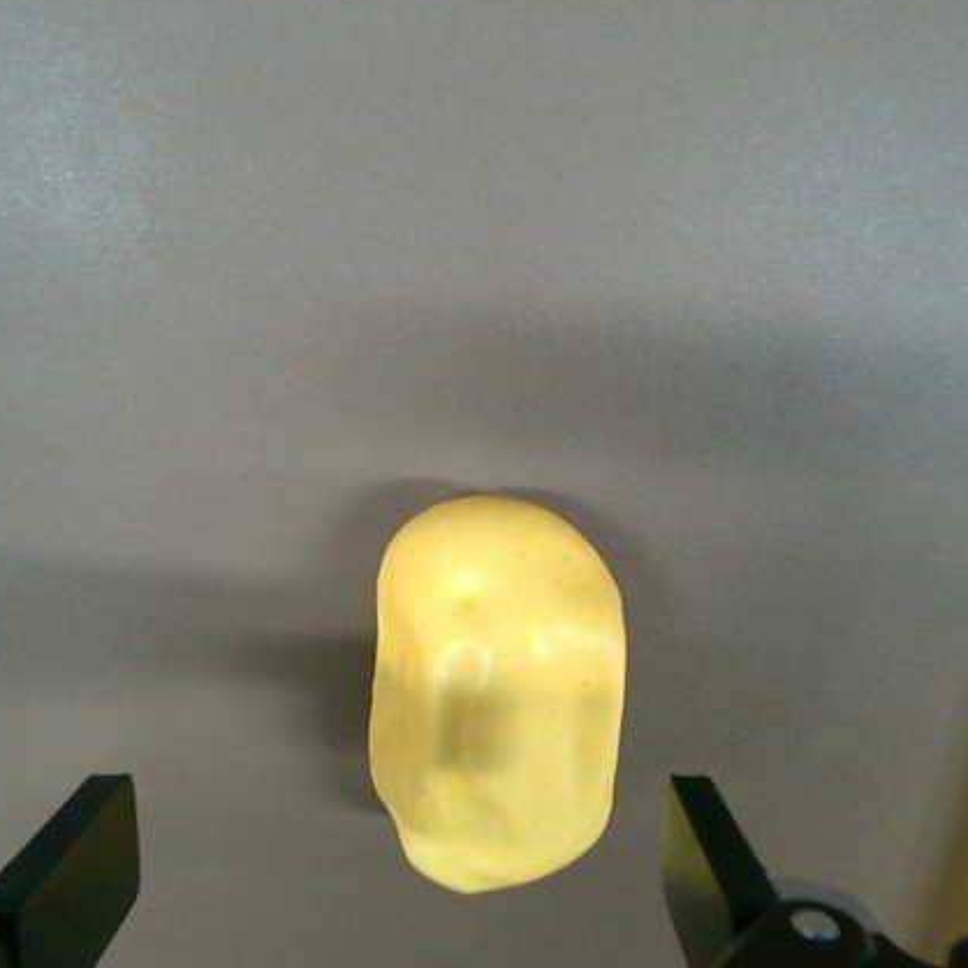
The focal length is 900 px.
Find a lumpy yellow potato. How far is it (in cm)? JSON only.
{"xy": [501, 654], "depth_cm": 17.1}
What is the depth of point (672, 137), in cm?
19.6
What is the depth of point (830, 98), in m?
0.196
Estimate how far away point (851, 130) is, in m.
0.198
